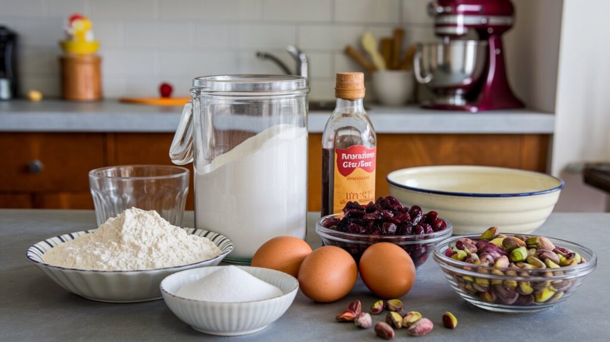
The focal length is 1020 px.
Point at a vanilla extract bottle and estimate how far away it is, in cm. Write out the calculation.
Location: (348, 148)
Opposite edges: (341, 211), (352, 72)
Size in pixels = √((352 − 341)² + (211 − 72)²) = 139 px
Physical size ≈ 13.8 cm
Depth = focal length × physical size ÷ size in pixels = 1020 × 13.8 ÷ 139 = 101.3 cm
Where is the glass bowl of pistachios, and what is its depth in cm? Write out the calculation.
Location: (513, 269)
Opposite edges: (438, 264), (591, 271)
Size in pixels = √((591 − 438)² + (271 − 264)²) = 153 px
Physical size ≈ 12.5 cm
Depth = focal length × physical size ÷ size in pixels = 1020 × 12.5 ÷ 153 = 83.3 cm
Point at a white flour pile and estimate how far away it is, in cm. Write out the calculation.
Location: (131, 245)
Opposite edges: (43, 255), (212, 242)
Size in pixels = √((212 − 43)² + (255 − 242)²) = 169 px
Physical size ≈ 14.6 cm
Depth = focal length × physical size ÷ size in pixels = 1020 × 14.6 ÷ 169 = 88.1 cm
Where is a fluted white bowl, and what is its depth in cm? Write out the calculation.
Location: (117, 279)
Opposite edges: (33, 263), (232, 248)
Size in pixels = √((232 − 33)² + (263 − 248)²) = 200 px
Physical size ≈ 16.6 cm
Depth = focal length × physical size ÷ size in pixels = 1020 × 16.6 ÷ 200 = 84.7 cm
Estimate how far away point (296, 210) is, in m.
0.988
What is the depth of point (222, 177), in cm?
95.9
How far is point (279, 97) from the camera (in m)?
0.957
